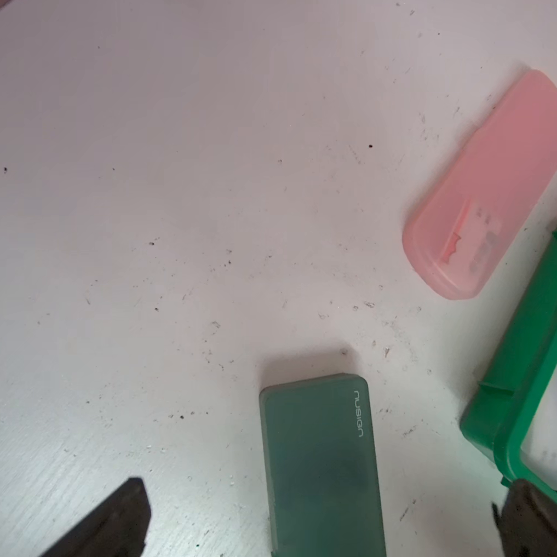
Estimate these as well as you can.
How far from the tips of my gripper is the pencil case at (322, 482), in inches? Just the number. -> 5.5
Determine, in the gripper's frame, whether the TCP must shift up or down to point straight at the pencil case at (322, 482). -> down
